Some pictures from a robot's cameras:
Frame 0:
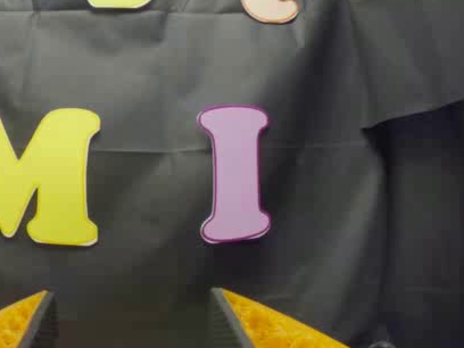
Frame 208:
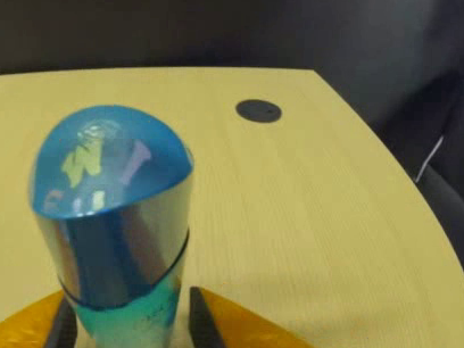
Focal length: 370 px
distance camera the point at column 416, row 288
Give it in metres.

0.221

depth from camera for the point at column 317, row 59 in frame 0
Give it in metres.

0.830

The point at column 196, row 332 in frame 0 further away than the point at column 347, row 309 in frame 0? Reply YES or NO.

NO

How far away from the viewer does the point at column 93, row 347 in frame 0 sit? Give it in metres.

0.622

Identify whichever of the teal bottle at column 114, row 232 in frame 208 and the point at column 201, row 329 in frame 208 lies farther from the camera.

point at column 201, row 329 in frame 208

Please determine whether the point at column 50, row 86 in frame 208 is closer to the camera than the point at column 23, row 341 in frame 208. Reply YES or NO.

NO

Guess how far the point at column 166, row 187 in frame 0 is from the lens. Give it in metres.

0.670

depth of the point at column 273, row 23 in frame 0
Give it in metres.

0.816

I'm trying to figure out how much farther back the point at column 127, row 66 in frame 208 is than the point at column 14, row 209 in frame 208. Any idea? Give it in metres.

0.245

